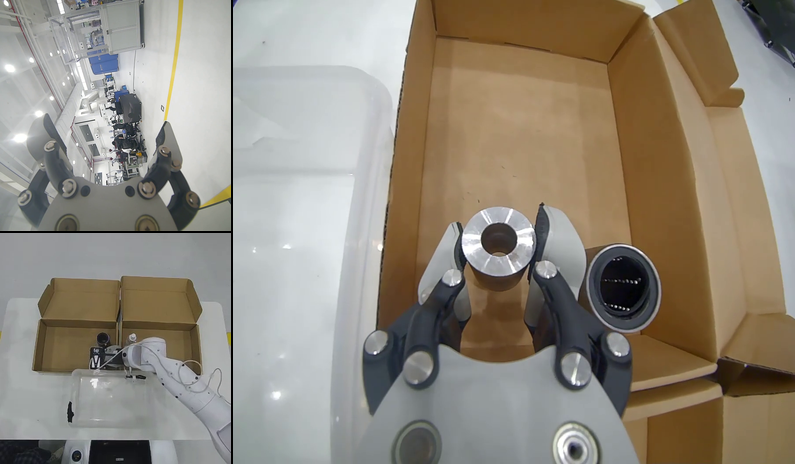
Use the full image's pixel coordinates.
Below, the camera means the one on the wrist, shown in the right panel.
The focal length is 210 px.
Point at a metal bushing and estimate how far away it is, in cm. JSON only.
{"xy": [479, 258], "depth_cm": 10.2}
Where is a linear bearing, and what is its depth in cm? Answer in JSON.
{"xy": [621, 286], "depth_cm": 13.9}
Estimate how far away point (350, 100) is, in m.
0.102
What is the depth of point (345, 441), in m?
0.067
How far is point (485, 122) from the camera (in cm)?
20.3
